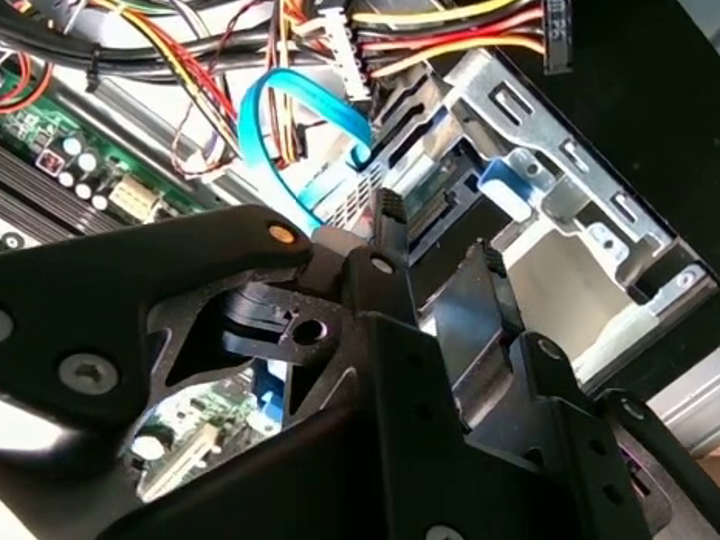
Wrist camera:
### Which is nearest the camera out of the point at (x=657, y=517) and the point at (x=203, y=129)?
point at (x=657, y=517)

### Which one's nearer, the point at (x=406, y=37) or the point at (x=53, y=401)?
point at (x=53, y=401)

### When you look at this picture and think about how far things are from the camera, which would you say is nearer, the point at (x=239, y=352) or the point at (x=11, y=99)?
point at (x=239, y=352)

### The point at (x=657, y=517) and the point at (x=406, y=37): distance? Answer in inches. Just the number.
4.4

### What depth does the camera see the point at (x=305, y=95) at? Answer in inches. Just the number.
8.0

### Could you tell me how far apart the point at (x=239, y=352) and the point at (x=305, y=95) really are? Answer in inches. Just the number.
4.5

